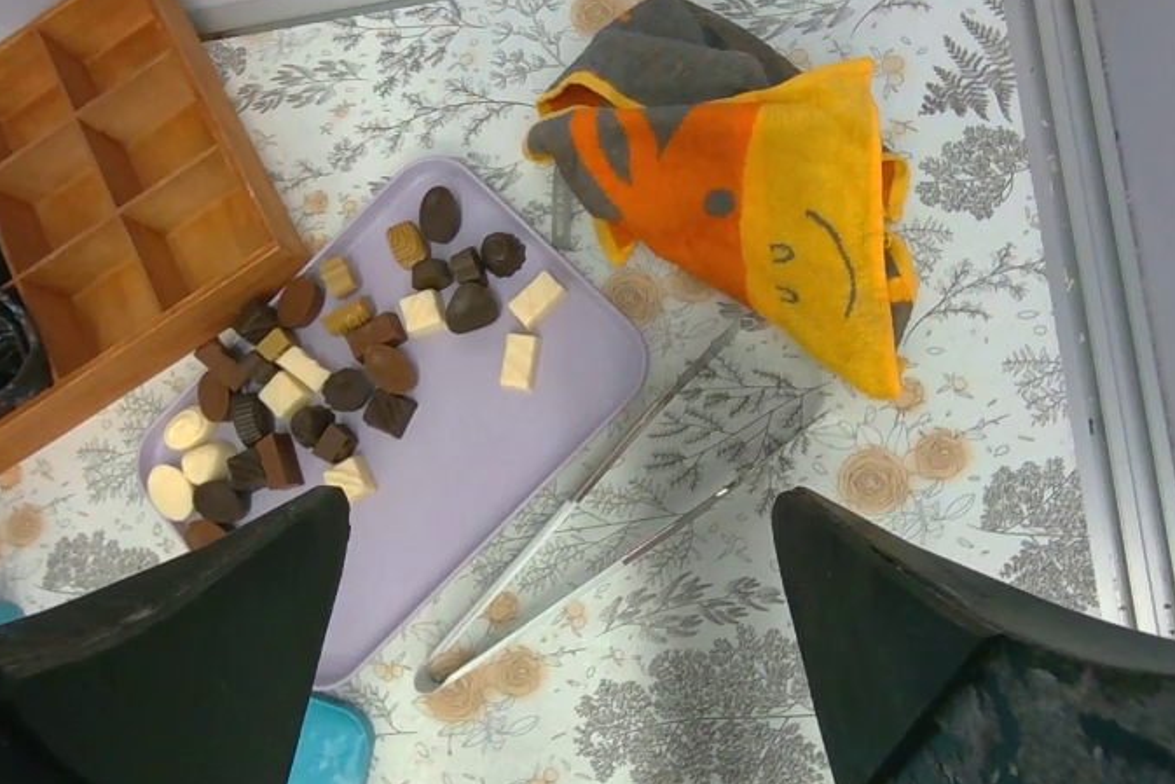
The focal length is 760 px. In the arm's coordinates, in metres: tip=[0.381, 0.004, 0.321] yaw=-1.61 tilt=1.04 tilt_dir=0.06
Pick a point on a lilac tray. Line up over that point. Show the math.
Lilac tray: at (487, 442)
Going straight down, the gripper lands at: (655, 521)
Gap right in the picture ≈ -0.104 m
Gap up in the picture ≈ 0.050 m
Picture right, in the arm's axes = (cos(yaw), sin(yaw)) = (cos(-1.61), sin(-1.61)) = (-0.039, -0.999)
Picture up, in the arm's axes = (-sin(yaw), cos(yaw)) = (0.999, -0.039)
Move = gap right × picture right + gap up × picture up = -0.104 × (-0.039, -0.999) + 0.050 × (0.999, -0.039) = (0.054, 0.102) m
Goal = tip + move = (0.381, 0.004) + (0.054, 0.102) = (0.435, 0.106) m
Length of the move = √(0.054² + 0.102²) = 0.115 m
Lined up before moving (within 0.02 m)? 0.115 ≥ 0.02, so no
